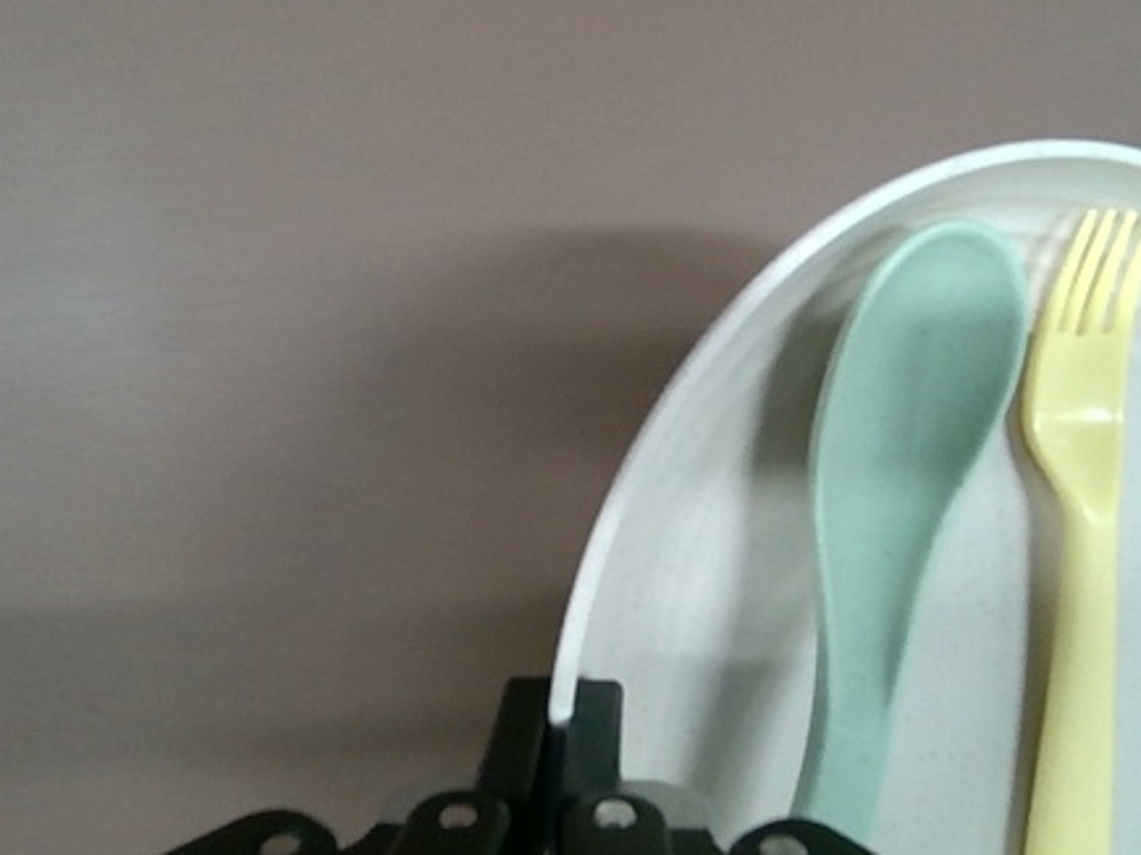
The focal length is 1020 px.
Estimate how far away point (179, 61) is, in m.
0.24
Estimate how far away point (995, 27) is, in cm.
28.3
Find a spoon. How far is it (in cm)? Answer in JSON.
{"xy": [927, 355], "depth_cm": 17.8}
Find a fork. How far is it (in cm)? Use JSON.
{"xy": [1079, 342], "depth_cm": 19.0}
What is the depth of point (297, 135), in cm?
25.0
